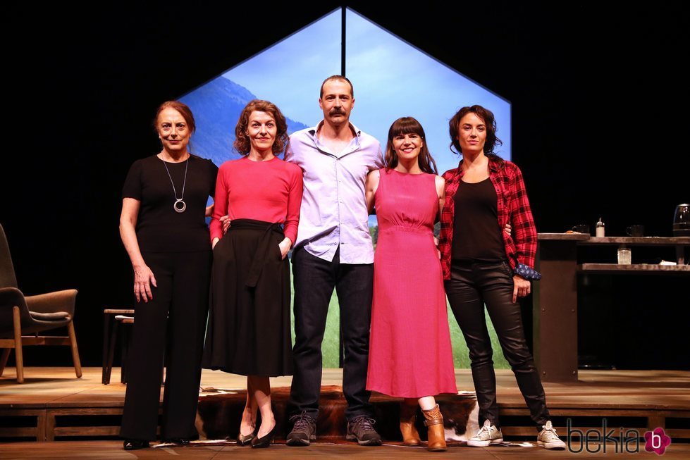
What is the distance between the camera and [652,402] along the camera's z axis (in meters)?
3.44

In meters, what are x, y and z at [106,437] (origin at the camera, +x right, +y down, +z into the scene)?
(-1.19, 1.04, 3.33)

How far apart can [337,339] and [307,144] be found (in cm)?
336

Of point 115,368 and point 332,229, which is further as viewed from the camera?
point 115,368

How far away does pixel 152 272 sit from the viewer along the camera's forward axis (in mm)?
2992

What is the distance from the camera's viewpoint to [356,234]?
311cm

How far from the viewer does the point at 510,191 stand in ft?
10.4

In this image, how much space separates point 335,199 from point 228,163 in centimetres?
53

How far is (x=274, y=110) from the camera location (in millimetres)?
3117

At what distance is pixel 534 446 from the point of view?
10.1 ft

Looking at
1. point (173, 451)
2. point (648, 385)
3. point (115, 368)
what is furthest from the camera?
point (115, 368)

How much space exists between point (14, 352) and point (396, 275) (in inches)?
183

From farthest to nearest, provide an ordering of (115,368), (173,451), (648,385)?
(115,368), (648,385), (173,451)

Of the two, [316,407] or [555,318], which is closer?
[316,407]

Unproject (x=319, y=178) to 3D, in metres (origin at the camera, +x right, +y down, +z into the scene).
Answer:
(-0.12, -0.24, 3.15)

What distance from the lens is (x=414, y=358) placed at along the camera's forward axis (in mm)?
3002

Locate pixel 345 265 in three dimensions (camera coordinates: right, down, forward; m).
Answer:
(0.00, 0.17, 3.12)

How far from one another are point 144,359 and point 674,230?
384 centimetres

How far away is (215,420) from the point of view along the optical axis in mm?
3221

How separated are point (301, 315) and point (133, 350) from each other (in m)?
0.76

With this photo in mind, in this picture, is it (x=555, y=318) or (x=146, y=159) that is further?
(x=555, y=318)

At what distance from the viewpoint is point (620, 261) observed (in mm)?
4805

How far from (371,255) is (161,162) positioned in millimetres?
1065
